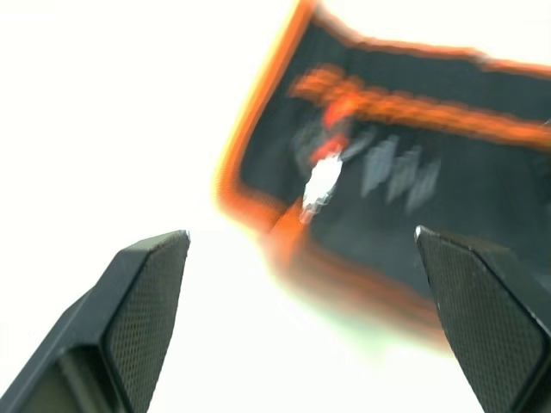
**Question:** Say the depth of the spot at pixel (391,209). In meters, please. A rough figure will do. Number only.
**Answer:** 0.18

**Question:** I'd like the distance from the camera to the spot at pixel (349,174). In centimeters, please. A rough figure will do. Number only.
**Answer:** 19

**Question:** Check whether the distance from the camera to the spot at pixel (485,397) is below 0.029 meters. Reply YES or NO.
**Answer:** NO

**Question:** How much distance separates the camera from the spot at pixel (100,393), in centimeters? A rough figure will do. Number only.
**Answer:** 6

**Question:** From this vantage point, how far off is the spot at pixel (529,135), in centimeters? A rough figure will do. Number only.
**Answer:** 19

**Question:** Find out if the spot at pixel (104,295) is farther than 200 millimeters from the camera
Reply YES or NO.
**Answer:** NO

